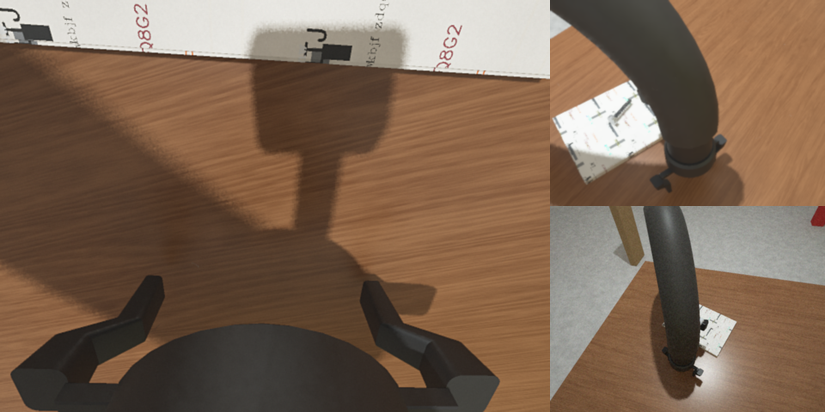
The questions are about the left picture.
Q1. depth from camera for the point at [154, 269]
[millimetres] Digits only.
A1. 135

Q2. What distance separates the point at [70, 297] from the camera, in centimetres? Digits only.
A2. 14.6

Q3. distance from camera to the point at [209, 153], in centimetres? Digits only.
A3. 10.5

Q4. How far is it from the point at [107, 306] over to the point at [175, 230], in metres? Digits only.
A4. 0.061

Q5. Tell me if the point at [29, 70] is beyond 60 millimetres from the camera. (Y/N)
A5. Y

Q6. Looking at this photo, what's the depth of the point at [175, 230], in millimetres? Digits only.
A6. 123

